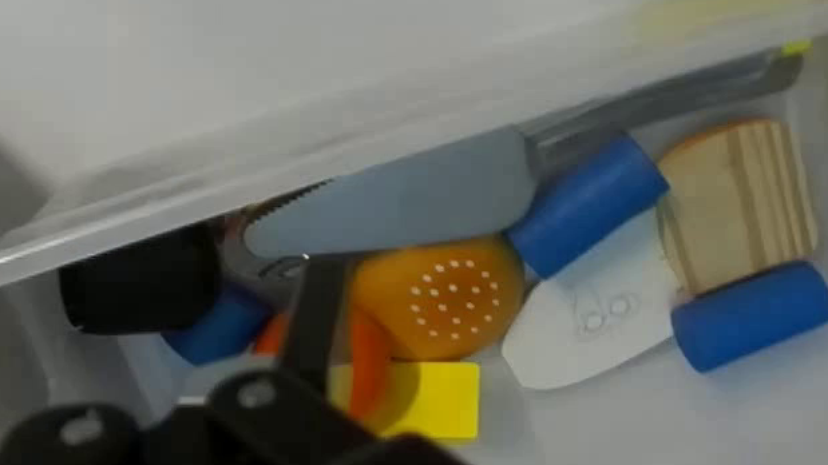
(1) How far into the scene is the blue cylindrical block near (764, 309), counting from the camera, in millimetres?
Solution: That's 421 mm.
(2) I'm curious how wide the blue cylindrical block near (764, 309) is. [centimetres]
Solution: It's about 3.0 cm across.
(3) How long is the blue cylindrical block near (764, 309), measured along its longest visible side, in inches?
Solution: Around 2.7 in, longest side.
